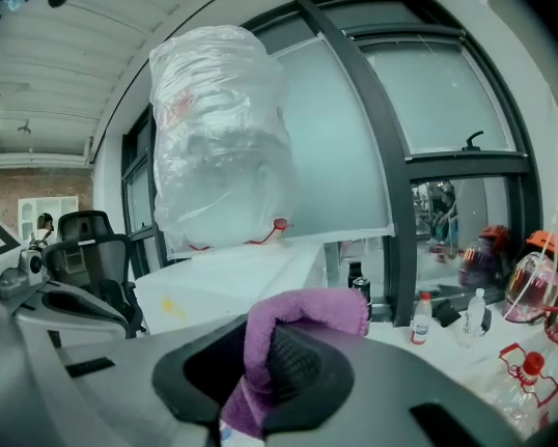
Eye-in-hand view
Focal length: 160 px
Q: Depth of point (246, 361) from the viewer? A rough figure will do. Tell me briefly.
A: Looks like 8 centimeters.
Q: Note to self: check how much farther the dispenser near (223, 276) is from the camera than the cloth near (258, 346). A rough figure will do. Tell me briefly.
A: Around 8 centimeters, I think.
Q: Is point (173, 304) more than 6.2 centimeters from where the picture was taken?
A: Yep
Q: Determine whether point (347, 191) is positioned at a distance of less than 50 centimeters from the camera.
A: Nope
